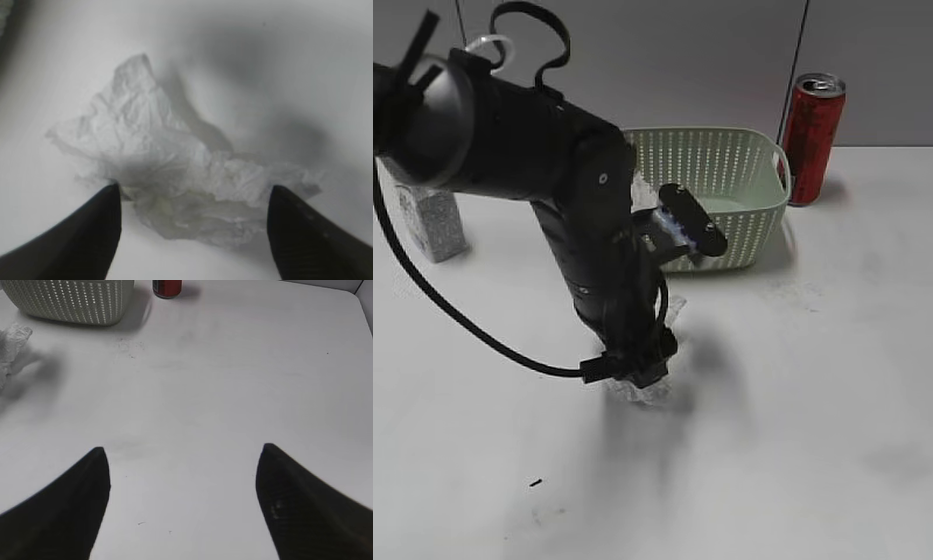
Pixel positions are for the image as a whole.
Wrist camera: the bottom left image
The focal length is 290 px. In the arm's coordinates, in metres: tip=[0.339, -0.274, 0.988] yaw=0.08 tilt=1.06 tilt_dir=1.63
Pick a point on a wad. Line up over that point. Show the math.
Wad: pixel (11, 347)
Going straight down, the gripper lands at: (177, 557)
Offset right in the picture ~ -0.229 m
Offset up in the picture ~ 0.260 m
Picture right, in the arm's axes = (cos(yaw), sin(yaw)) = (cos(0.08), sin(0.08)) = (0.997, 0.080)
Picture up, in the arm's axes = (-sin(yaw), cos(yaw)) = (-0.080, 0.997)
Move = offset right * picture right + offset up * picture up = -0.229 * (0.997, 0.080) + 0.260 * (-0.080, 0.997) = (-0.249, 0.241) m
Goal = tip + move = (0.339, -0.274) + (-0.249, 0.241) = (0.090, -0.033) m
Length of the move = sqrt((-0.249)**2 + 0.241**2) = 0.347 m
Lined up before moving (within 0.02 m)? 0.347 >= 0.02, so no
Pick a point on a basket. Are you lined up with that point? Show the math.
Basket: pixel (70, 303)
Going straight down, the gripper lands at: (177, 557)
Offset right in the picture ~ -0.161 m
Offset up in the picture ~ 0.337 m
Picture right, in the arm's axes = (cos(yaw), sin(yaw)) = (cos(0.08), sin(0.08)) = (0.997, 0.080)
Picture up, in the arm's axes = (-sin(yaw), cos(yaw)) = (-0.080, 0.997)
Move = offset right * picture right + offset up * picture up = -0.161 * (0.997, 0.080) + 0.337 * (-0.080, 0.997) = (-0.187, 0.323) m
Goal = tip + move = (0.339, -0.274) + (-0.187, 0.323) = (0.152, 0.049) m
Length of the move = sqrt((-0.187)**2 + 0.323**2) = 0.373 m
Lined up (within 0.02 m)? 0.373 >= 0.02, so no
